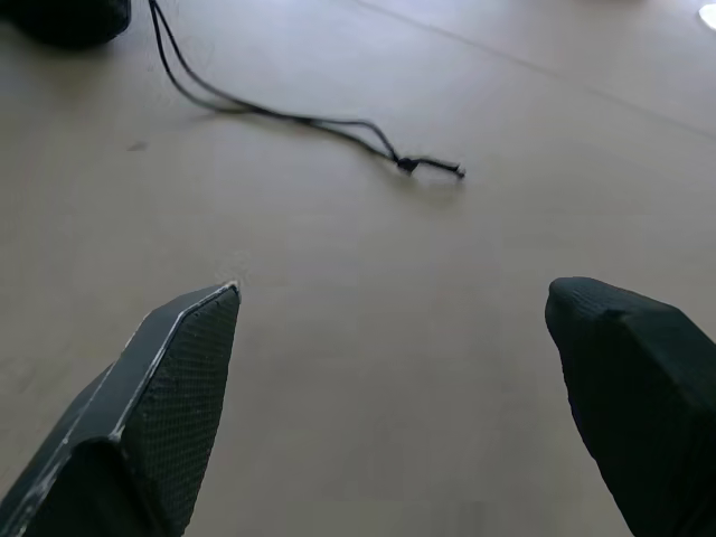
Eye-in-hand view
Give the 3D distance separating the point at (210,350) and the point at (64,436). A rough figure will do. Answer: 29 millimeters
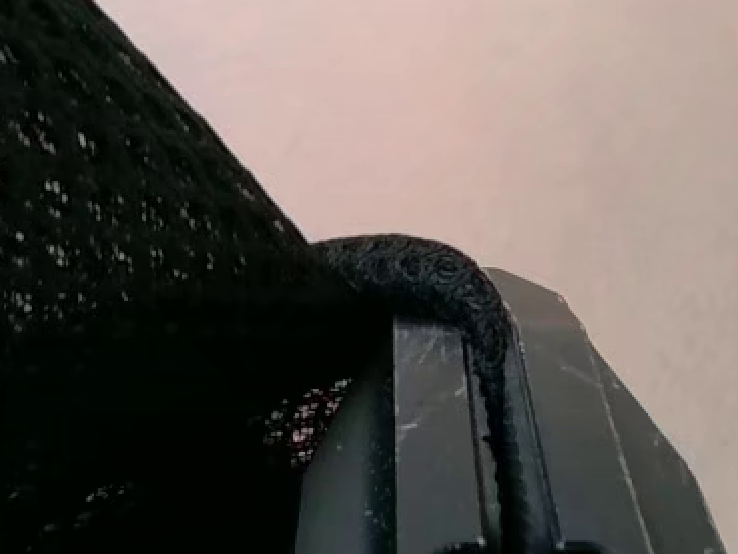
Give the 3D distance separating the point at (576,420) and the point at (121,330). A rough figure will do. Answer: 43 millimeters
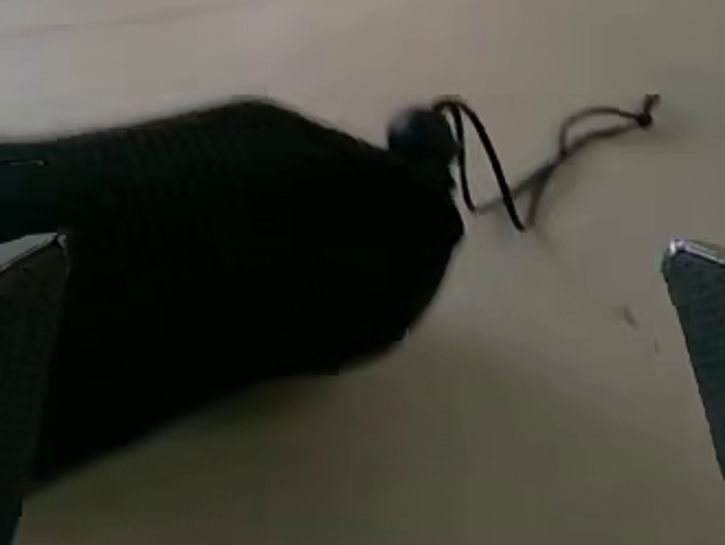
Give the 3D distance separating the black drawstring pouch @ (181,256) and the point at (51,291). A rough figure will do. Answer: 64 millimeters
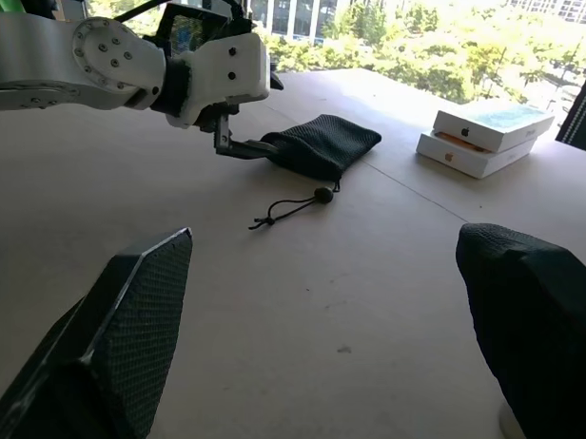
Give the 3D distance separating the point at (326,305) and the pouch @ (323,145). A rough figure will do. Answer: 231 millimeters
